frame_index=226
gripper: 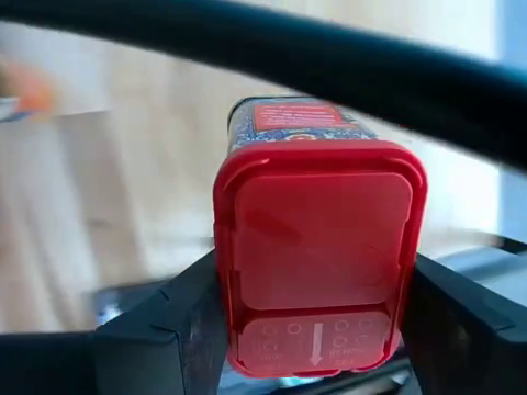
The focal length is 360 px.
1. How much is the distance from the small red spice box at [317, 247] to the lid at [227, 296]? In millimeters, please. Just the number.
25
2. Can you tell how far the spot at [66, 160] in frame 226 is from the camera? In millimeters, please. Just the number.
317
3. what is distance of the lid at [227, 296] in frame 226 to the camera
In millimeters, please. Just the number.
85
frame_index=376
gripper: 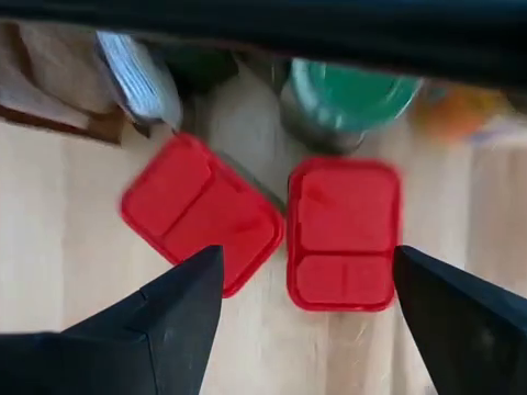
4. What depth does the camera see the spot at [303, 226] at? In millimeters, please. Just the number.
152
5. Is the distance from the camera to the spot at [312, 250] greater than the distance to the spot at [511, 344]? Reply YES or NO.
YES
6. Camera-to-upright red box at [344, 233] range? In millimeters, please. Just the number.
151
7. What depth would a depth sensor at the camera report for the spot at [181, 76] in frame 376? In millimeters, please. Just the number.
204
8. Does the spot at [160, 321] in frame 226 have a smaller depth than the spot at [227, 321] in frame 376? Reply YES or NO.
YES
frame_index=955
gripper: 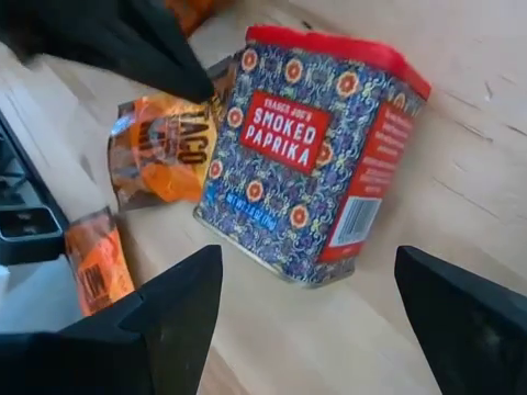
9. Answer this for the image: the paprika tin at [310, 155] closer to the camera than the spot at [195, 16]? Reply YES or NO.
YES
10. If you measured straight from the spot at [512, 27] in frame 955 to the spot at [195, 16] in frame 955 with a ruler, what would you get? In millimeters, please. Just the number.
166
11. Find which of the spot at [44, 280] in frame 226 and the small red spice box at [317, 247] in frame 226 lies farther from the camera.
spot at [44, 280] in frame 226
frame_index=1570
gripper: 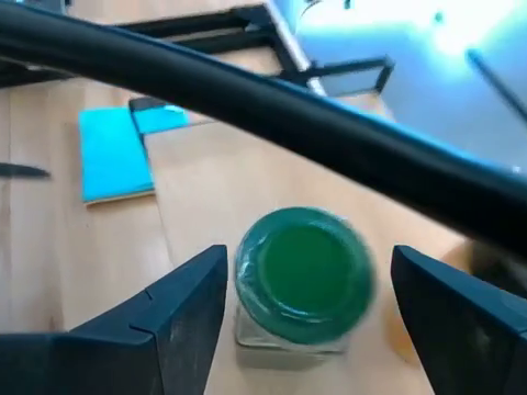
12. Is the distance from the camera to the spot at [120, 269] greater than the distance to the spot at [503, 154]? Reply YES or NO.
NO
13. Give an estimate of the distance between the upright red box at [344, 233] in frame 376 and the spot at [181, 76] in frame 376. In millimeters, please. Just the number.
128
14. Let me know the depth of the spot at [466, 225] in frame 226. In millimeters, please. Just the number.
426
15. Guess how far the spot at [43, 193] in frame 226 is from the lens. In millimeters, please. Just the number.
318
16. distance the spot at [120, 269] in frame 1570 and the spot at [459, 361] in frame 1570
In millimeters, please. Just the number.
349
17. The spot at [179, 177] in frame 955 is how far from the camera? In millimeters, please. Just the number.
215
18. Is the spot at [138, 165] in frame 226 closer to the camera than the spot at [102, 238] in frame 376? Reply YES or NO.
NO
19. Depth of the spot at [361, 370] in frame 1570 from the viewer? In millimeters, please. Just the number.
193
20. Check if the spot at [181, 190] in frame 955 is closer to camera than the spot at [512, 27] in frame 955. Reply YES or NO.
NO
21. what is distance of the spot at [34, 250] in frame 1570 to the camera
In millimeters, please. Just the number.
369
